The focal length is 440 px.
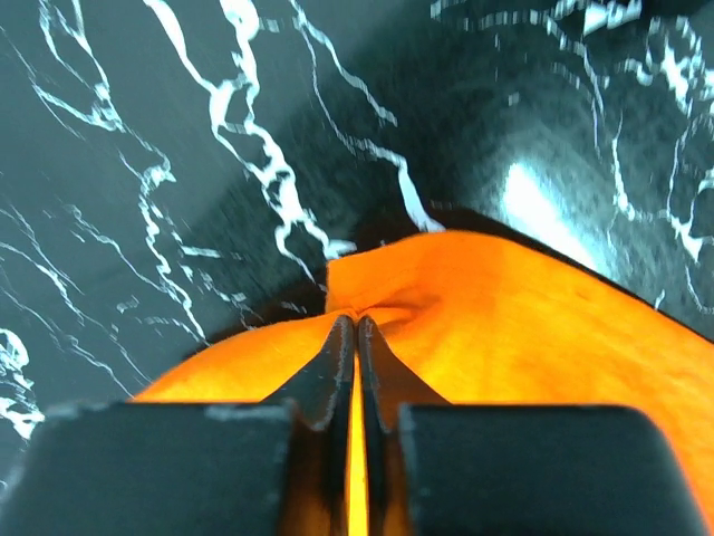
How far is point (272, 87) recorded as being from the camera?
16.2 centimetres

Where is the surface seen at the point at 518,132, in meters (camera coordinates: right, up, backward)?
(0.053, 0.048, -0.148)

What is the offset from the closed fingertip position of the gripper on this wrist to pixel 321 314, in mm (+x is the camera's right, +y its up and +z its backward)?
(-15, 2, -39)

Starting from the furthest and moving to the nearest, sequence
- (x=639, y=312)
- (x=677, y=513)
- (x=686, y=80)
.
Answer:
(x=639, y=312)
(x=686, y=80)
(x=677, y=513)

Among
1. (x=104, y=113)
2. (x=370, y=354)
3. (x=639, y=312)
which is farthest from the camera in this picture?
(x=104, y=113)

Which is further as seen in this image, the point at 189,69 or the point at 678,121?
the point at 189,69

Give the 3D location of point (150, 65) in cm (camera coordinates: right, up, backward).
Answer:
(-8.3, 8.1, -16.9)

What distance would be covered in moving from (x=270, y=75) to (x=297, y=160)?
32 millimetres

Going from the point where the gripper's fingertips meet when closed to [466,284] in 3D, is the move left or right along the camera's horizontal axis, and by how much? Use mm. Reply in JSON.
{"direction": "right", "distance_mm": 43}

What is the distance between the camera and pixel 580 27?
135mm

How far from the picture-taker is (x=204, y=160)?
17.7cm

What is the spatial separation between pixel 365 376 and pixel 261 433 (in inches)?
2.50

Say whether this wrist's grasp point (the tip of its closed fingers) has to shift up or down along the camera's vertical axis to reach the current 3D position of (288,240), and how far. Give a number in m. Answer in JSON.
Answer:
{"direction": "up", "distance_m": 0.033}

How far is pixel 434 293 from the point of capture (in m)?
0.177

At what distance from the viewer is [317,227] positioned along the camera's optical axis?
0.176 metres

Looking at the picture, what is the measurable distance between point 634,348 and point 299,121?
0.154 m

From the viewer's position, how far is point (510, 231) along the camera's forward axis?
160mm

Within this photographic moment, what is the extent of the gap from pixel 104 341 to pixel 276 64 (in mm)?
162

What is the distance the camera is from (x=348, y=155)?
16.4cm

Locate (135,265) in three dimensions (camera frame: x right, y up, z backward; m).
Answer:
(-0.105, 0.004, -0.201)

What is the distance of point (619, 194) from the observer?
14.8 cm

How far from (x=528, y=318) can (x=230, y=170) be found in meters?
0.133

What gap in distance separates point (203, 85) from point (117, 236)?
0.081m

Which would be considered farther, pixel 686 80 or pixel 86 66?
pixel 86 66

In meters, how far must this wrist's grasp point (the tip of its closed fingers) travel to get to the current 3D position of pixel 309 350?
0.042

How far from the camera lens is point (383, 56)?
0.150 metres
